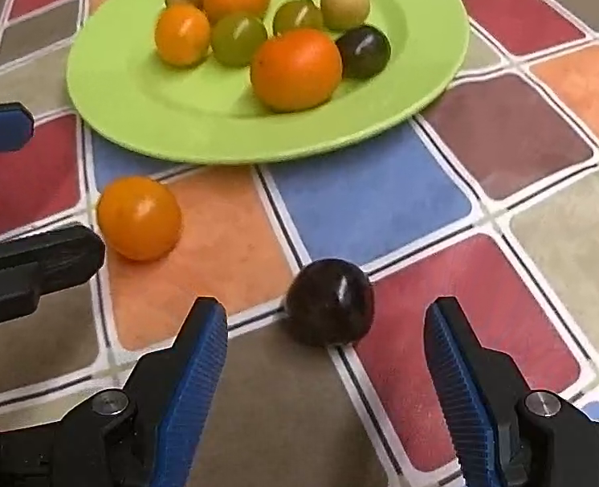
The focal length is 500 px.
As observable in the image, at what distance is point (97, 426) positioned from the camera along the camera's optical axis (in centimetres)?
7.7

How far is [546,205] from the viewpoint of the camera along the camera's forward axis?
0.19 meters

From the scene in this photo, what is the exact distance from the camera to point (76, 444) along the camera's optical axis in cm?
7.2

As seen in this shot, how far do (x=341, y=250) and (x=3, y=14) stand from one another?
0.36 metres

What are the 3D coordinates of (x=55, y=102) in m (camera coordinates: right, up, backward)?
(-0.139, 0.075, -0.249)

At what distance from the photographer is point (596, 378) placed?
14.5 centimetres

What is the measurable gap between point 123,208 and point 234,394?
0.248 ft

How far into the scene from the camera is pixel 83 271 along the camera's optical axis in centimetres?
13.0

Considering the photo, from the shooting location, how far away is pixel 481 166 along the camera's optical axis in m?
0.20

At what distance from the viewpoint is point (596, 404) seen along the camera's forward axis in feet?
0.46

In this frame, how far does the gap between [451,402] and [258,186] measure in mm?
128

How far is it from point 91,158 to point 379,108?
136 millimetres

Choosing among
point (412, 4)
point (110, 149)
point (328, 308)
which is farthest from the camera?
point (412, 4)

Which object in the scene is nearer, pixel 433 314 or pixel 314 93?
pixel 433 314

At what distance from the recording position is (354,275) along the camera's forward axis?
153 millimetres

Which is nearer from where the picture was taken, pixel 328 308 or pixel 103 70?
pixel 328 308

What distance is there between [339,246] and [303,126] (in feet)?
0.17

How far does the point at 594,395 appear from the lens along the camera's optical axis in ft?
0.47

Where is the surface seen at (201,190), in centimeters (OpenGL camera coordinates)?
(-4.1, 2.2, -20.4)

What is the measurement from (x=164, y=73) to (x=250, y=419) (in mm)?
181

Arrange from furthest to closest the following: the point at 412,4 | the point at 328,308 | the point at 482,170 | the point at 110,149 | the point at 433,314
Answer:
the point at 412,4, the point at 110,149, the point at 482,170, the point at 328,308, the point at 433,314

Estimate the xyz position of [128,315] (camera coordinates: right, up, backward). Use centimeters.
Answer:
(-6.3, -2.8, -17.4)

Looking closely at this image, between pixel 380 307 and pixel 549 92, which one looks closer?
pixel 380 307
